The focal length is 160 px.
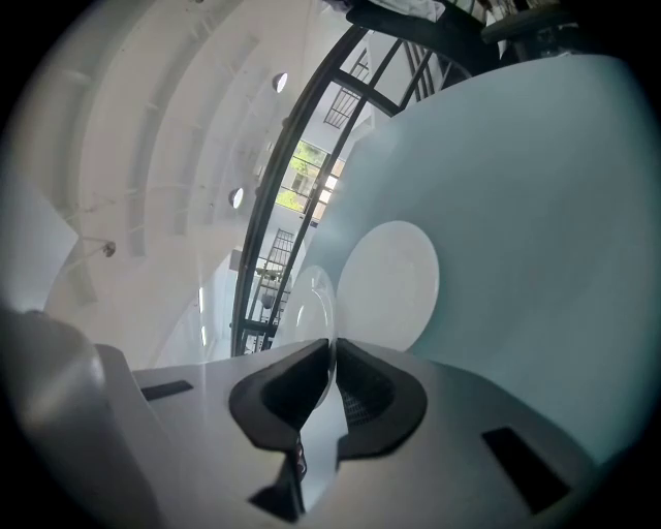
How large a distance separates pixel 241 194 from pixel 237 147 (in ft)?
7.334

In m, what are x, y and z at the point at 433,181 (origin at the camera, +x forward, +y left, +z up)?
(0.151, -0.116, 0.095)

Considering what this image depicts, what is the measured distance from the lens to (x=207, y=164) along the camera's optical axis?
3149 mm

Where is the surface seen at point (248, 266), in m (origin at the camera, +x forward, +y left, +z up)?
(0.710, 0.413, -0.014)

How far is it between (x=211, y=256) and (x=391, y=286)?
4923mm

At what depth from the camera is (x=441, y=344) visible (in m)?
0.102

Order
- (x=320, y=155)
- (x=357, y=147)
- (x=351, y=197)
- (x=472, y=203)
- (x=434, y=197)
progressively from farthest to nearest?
(x=320, y=155) > (x=357, y=147) > (x=351, y=197) > (x=434, y=197) > (x=472, y=203)

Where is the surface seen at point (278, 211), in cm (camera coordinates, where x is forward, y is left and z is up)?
(686.1, 253.4, 241.7)

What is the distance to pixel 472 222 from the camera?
10.3 centimetres

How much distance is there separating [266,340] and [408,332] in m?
1.122

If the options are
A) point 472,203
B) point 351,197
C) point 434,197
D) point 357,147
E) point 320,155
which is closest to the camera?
point 472,203

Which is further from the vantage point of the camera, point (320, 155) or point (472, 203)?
point (320, 155)

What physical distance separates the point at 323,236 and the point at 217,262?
445.7 centimetres

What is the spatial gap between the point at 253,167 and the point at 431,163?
6.805 meters

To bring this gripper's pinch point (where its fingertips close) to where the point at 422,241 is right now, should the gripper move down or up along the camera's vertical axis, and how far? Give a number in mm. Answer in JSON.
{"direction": "up", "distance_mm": 75}

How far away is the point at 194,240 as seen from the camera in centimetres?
365.5

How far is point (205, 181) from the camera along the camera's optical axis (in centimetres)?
338.5

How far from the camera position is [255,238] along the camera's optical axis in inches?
26.15

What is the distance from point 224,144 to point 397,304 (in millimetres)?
5738

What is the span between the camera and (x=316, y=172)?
21.832ft

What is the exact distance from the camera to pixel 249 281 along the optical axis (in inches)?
29.86

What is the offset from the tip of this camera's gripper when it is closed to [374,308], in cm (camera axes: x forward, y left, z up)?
(6.1, -5.3, 0.3)

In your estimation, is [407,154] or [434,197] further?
[407,154]

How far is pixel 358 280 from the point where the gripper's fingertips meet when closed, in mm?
115

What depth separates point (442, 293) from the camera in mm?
116

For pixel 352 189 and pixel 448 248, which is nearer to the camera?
pixel 448 248

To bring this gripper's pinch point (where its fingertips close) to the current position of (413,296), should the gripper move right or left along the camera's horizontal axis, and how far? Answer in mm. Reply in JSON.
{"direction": "right", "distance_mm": 86}
